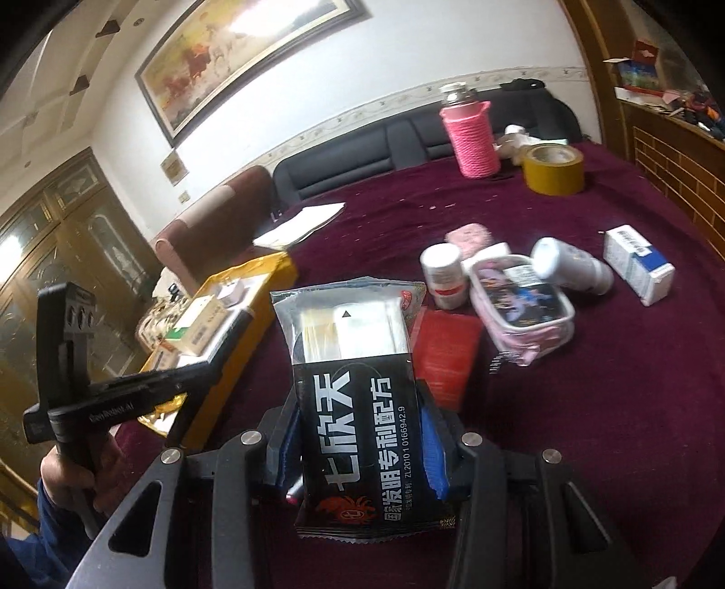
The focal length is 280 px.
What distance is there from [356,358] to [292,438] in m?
0.040

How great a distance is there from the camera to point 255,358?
0.329 meters

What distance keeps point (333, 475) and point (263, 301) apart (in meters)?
0.303

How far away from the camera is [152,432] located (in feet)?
0.992

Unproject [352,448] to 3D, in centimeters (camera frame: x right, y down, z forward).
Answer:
(-0.2, 5.0, 9.3)

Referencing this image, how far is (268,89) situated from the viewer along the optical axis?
1.354 metres

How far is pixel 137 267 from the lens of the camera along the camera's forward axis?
252.3cm

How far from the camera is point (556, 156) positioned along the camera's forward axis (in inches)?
12.74

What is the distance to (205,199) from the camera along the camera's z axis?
140.0cm

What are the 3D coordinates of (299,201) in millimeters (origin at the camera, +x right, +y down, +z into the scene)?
(-375, -705, 1646)

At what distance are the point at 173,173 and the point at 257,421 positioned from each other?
278.4 centimetres

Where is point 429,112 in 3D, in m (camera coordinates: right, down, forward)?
(0.380, -1.061, 1.165)

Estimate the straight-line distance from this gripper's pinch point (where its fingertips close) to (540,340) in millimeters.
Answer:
136

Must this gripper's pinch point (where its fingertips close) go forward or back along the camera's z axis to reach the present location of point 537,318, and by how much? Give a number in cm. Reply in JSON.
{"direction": "forward", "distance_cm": 4.0}

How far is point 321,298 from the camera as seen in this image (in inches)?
4.94

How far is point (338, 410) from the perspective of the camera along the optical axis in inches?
3.94

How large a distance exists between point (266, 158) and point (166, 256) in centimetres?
106.1

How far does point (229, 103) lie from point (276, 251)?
1828 millimetres

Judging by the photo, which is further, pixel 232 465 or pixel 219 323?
pixel 219 323

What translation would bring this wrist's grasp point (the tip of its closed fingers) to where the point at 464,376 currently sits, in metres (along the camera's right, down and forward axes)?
(0.074, 0.009, 0.053)

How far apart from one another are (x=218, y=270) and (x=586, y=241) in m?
1.633

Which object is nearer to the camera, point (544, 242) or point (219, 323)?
point (544, 242)

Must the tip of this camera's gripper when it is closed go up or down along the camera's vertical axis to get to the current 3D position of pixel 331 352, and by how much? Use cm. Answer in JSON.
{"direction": "up", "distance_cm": 2.1}

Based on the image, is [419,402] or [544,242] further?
[544,242]

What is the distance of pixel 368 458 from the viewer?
0.301 ft

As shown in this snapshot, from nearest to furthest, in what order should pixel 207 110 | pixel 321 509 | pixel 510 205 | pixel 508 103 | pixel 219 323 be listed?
pixel 321 509
pixel 510 205
pixel 219 323
pixel 508 103
pixel 207 110

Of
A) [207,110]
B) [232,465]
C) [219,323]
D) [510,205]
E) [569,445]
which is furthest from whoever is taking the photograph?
[207,110]
